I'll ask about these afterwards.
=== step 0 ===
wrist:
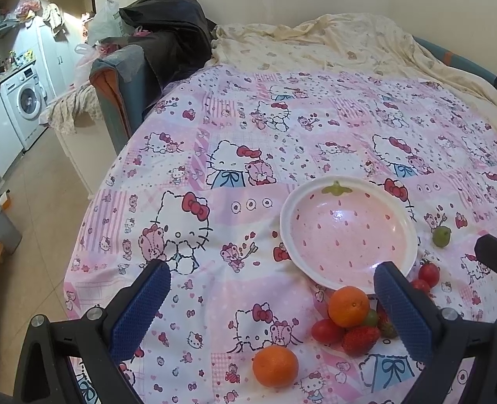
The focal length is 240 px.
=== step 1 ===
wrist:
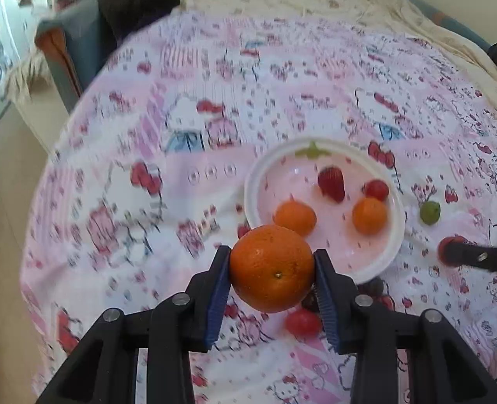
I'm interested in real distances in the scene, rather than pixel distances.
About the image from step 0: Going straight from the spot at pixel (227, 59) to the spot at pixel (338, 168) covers 75.8 cm.
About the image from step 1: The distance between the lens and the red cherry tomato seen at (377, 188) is 26.5 cm.
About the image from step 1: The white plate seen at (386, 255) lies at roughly 23.1 cm from the camera.
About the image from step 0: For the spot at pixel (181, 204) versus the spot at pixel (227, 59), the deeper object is the spot at pixel (227, 59).
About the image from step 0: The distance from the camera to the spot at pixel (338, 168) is 38.8 cm.
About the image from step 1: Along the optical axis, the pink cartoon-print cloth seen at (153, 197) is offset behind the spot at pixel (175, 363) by 20.6 cm.
